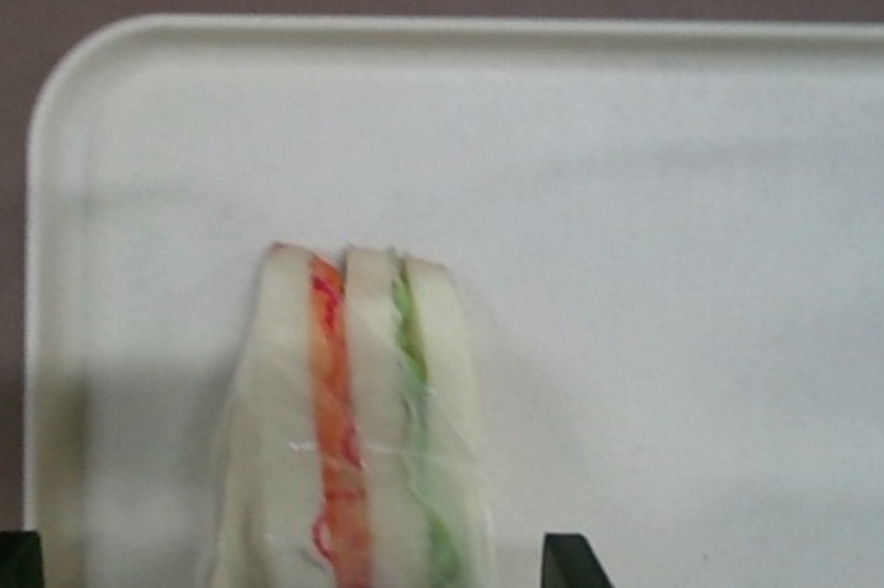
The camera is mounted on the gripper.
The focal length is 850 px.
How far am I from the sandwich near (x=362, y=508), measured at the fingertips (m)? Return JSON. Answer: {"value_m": 0.018}
